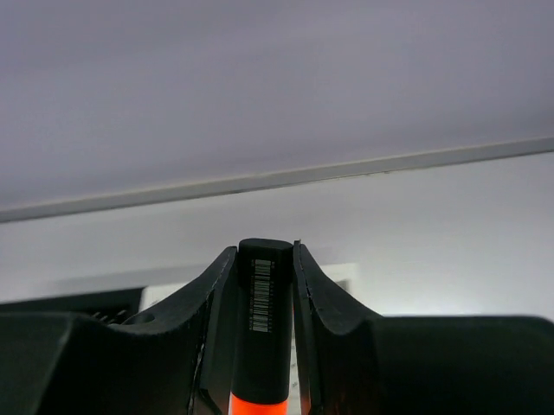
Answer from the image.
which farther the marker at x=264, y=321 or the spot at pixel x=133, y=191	the spot at pixel x=133, y=191
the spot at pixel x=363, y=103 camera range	17 in
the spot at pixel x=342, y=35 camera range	14 in
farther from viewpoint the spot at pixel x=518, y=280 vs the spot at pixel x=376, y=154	the spot at pixel x=376, y=154
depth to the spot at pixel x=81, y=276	19 in
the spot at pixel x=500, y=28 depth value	14 in
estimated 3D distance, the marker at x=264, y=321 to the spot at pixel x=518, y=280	14 in
